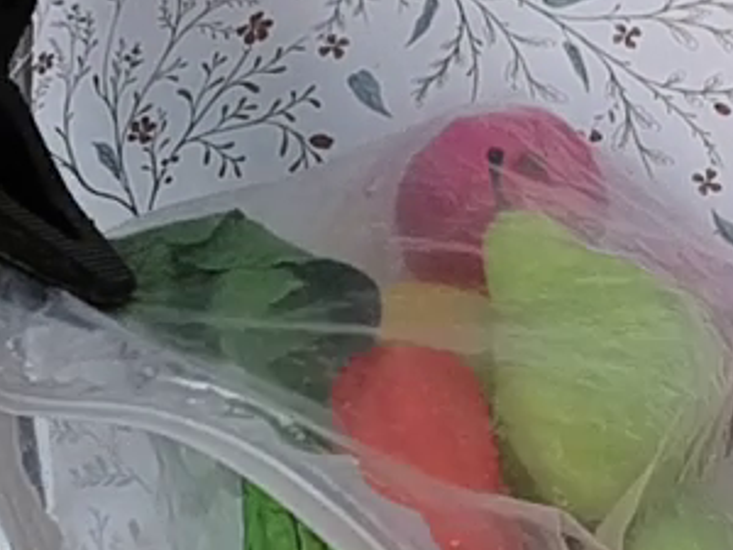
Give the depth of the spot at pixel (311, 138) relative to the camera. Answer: Approximately 380 mm.
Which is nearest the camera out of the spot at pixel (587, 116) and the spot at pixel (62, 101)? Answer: The spot at pixel (587, 116).
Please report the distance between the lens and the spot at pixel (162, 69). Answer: Approximately 417 mm.
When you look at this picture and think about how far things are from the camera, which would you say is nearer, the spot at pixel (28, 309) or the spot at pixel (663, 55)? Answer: The spot at pixel (28, 309).
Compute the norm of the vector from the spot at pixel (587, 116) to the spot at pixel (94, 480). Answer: Approximately 269 mm.
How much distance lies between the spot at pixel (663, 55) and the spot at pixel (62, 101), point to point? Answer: Approximately 308 mm.
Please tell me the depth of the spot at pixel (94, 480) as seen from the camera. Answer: Approximately 342 mm.
